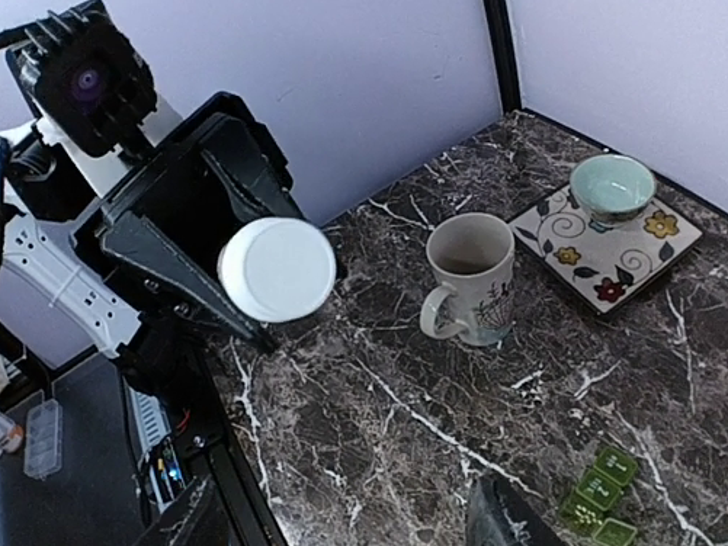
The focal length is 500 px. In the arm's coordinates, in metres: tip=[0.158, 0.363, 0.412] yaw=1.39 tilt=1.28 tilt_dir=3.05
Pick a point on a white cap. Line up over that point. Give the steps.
White cap: at (276, 267)
Where the gripper would land: below the picture
Error right in the picture ≈ -0.018 m
Error up in the picture ≈ 0.063 m
Picture right, in the arm's axes = (cos(yaw), sin(yaw)) = (cos(1.39), sin(1.39)) = (0.180, 0.984)
Picture up, in the arm's axes = (-sin(yaw), cos(yaw)) = (-0.984, 0.180)
Move = error right · picture right + error up · picture up = -0.018 · (0.180, 0.984) + 0.063 · (-0.984, 0.180) = (-0.065, -0.006) m
New position = tip + move = (0.158, 0.363) + (-0.065, -0.006) = (0.093, 0.357) m
Distance to move = √((-0.065)² + (-0.006)²) = 0.065 m
Lined up already (within 0.02 m)? 0.065 ≥ 0.02, so no
